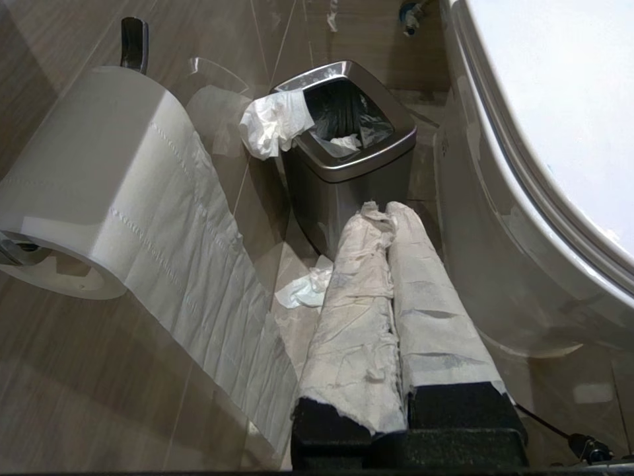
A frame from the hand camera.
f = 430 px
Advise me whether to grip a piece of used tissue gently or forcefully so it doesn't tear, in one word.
Gently

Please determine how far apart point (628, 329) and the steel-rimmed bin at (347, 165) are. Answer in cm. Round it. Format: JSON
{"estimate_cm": 38}

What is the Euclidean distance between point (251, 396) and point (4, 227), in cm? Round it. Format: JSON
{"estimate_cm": 27}

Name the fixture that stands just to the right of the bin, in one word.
Toilet

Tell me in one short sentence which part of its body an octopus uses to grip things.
An octopus grips things with the suckers on its arms.

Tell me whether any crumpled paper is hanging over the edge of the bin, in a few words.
Yes, on its left side.

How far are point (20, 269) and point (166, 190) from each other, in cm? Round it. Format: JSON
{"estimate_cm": 7}

